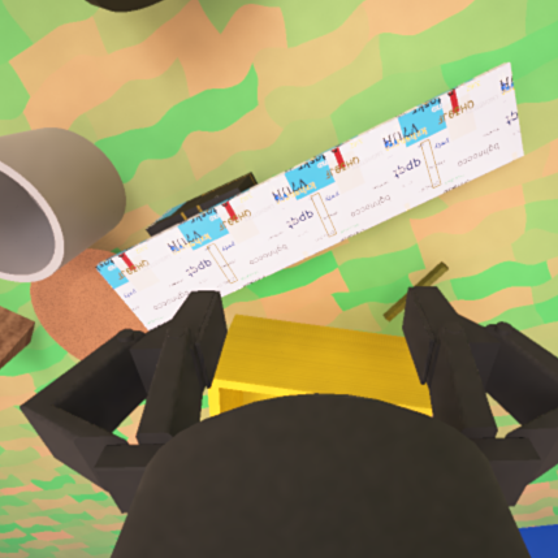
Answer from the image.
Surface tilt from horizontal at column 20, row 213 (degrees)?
89°
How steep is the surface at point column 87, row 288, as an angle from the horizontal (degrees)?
0°
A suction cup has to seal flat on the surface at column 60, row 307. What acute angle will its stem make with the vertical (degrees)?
20°
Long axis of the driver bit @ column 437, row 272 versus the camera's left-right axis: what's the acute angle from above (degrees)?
57°
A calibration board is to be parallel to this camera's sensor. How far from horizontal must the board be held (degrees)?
33°
